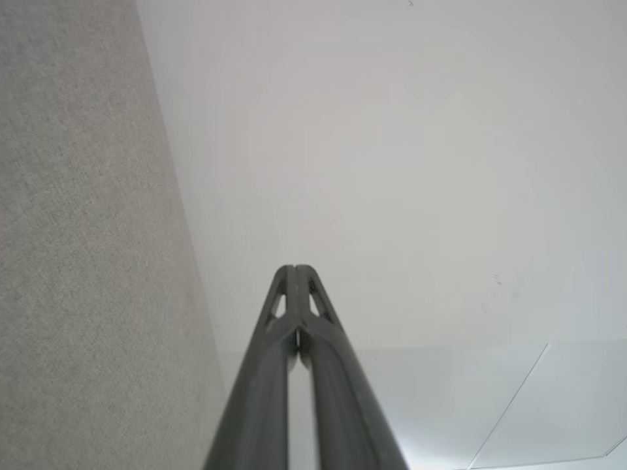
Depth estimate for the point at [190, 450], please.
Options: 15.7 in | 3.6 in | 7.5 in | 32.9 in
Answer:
15.7 in
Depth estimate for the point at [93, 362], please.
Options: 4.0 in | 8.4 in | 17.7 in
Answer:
8.4 in
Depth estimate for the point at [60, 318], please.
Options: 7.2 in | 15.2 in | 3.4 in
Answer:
7.2 in
